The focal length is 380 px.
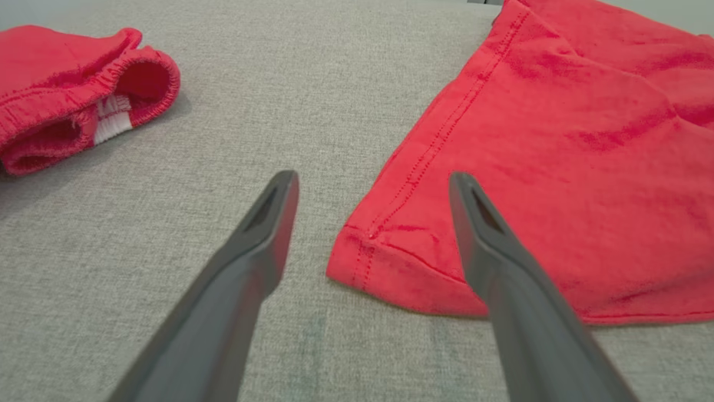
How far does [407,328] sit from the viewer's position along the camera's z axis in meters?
0.151

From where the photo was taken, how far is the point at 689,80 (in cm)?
21.8

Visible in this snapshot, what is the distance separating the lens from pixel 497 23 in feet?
0.849

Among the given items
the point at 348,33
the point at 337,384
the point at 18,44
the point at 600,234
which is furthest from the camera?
the point at 348,33

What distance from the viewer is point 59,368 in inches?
5.46

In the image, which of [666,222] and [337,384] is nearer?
[337,384]

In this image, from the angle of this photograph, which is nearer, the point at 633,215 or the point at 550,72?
the point at 633,215

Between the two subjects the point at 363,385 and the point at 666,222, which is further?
the point at 666,222

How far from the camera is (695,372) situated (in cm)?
14.3

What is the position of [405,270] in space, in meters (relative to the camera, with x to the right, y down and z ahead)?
(0.020, 0.028, 0.155)

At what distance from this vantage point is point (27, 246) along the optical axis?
0.542 ft

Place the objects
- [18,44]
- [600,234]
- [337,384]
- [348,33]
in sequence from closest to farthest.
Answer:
1. [337,384]
2. [600,234]
3. [18,44]
4. [348,33]

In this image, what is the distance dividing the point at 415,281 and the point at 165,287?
10.2 cm

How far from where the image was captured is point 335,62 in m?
0.261

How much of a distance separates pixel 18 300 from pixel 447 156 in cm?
19.9

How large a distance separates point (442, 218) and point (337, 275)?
5.3 cm

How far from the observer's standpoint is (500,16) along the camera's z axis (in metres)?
0.260

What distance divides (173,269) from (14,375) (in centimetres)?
6.3

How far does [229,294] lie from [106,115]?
18.6 cm

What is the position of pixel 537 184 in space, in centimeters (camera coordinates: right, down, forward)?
(9.0, -0.8, 18.6)

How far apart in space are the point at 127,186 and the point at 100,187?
0.013 m

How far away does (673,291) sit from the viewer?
16.1cm

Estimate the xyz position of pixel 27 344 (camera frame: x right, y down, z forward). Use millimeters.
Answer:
(-124, 54, 142)
